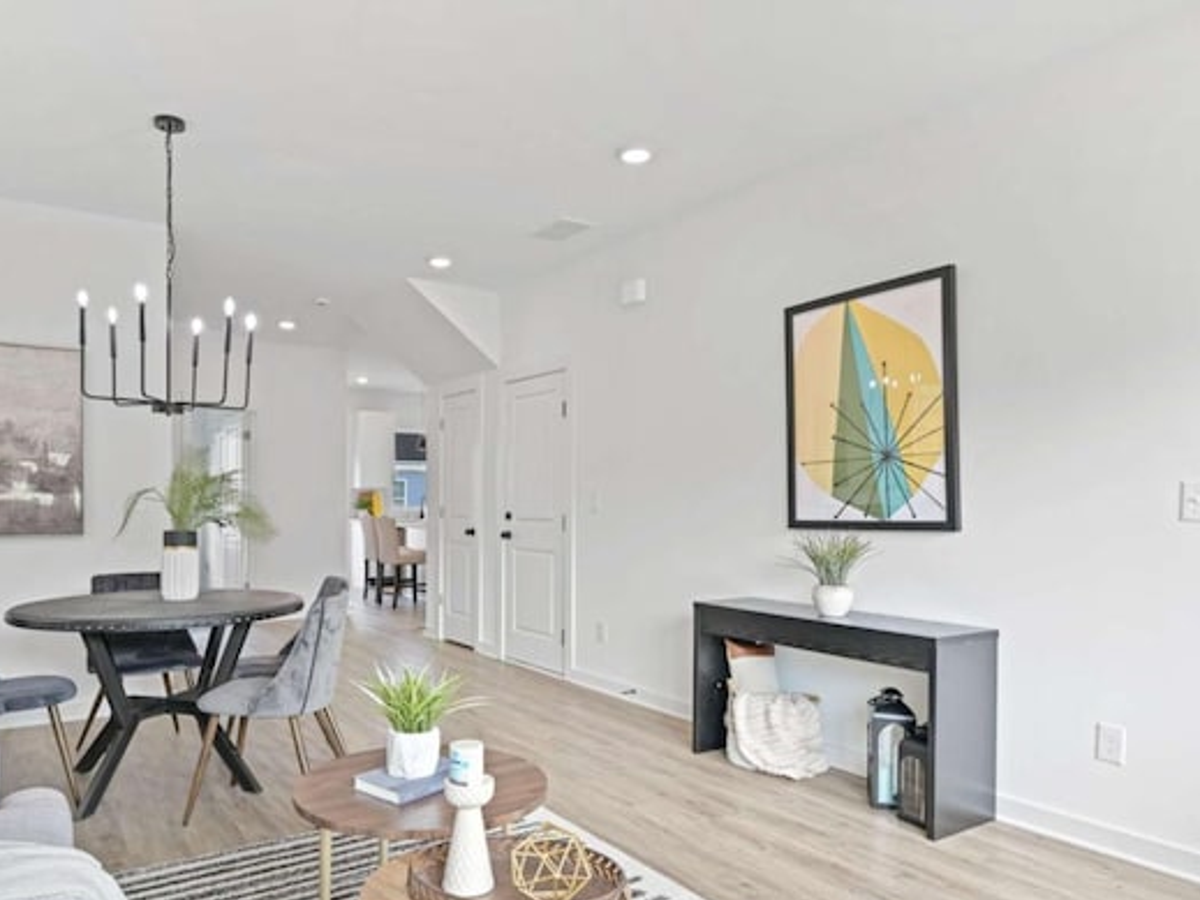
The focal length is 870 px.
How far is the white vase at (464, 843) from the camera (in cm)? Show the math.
Edges: (468, 782), (467, 898)
Real span ≈ 20.7 cm
Span in the image = √((468 - 467)² + (898 - 782)²) = 116 px
Distance from the camera = focal length · real span / span in the image = 870 · 20.7 / 116 = 155.2 cm
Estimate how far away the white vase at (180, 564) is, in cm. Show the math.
Edges: (181, 529), (180, 600)
Real span ≈ 28.5 cm
Span in the image = √((181 - 180)² + (600 - 529)²) = 71 px
Distance from the camera = focal length · real span / span in the image = 870 · 28.5 / 71 = 349.2 cm
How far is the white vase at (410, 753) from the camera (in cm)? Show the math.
Edges: (385, 752), (441, 752)
Real span ≈ 13.1 cm
Span in the image = 441 - 385 = 56 px
Distance from the camera = focal length · real span / span in the image = 870 · 13.1 / 56 = 203.5 cm
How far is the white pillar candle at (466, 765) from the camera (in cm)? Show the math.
Edges: (466, 738), (466, 785)
Real span ≈ 9.1 cm
Span in the image = 785 - 738 = 47 px
Distance from the camera = focal length · real span / span in the image = 870 · 9.1 / 47 = 168.4 cm
